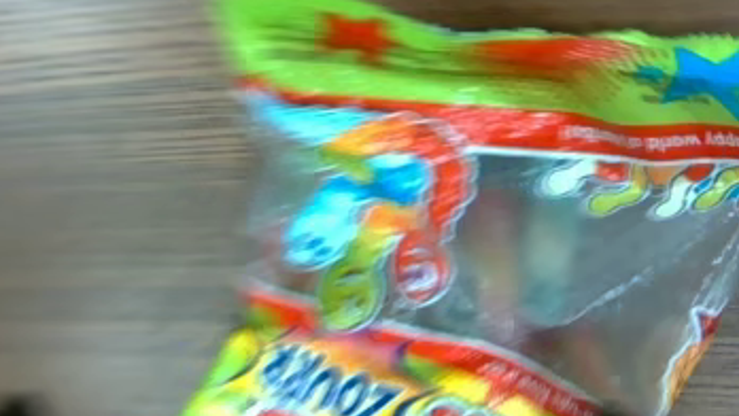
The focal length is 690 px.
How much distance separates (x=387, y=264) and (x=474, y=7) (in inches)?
2.88

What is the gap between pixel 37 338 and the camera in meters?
0.231

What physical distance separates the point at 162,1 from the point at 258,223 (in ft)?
0.237

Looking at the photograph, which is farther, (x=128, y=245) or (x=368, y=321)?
(x=128, y=245)

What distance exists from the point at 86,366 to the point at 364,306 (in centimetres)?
11.4

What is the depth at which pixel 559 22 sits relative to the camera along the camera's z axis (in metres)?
0.187

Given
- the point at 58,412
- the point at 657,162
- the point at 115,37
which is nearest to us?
the point at 657,162

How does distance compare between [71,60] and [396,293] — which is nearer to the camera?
[396,293]

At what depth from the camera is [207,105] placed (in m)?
0.201

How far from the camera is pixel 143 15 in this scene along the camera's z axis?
0.640 feet

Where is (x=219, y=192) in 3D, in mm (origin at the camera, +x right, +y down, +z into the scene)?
(-46, -5, 210)

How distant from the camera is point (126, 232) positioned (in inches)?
8.53

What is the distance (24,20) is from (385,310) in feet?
0.453

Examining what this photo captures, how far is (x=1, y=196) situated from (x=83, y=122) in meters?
0.041

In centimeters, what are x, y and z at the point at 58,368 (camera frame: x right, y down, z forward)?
(-10.9, 5.6, 23.4)

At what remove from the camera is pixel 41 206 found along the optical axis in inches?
8.51

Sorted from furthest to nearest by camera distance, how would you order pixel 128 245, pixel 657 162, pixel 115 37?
pixel 128 245 → pixel 115 37 → pixel 657 162

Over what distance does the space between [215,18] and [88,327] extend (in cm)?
11.4

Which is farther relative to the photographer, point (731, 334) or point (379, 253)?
point (731, 334)

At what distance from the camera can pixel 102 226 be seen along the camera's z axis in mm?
217

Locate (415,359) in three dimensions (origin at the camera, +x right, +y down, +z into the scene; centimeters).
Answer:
(1.1, 3.9, 18.2)

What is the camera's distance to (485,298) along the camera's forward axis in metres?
0.183

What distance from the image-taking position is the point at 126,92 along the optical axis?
0.203 metres
